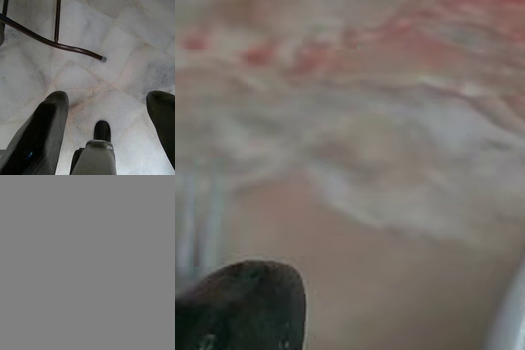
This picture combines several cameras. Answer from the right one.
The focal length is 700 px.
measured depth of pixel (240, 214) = 0.19 metres.
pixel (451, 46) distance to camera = 0.27 metres.
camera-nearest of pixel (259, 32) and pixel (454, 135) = Pixel (454, 135).
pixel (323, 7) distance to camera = 0.28 metres.
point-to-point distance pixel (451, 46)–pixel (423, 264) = 0.11 metres.
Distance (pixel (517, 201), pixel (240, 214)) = 0.08 metres.
